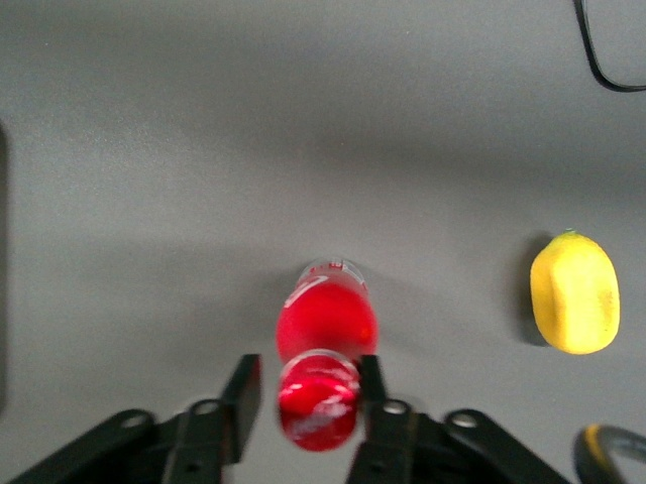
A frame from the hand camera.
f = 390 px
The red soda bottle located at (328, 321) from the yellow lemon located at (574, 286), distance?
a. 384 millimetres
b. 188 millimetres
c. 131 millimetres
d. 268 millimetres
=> b
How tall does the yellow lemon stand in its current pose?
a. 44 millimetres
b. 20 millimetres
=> a
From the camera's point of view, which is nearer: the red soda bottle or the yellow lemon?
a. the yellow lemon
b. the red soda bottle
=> b
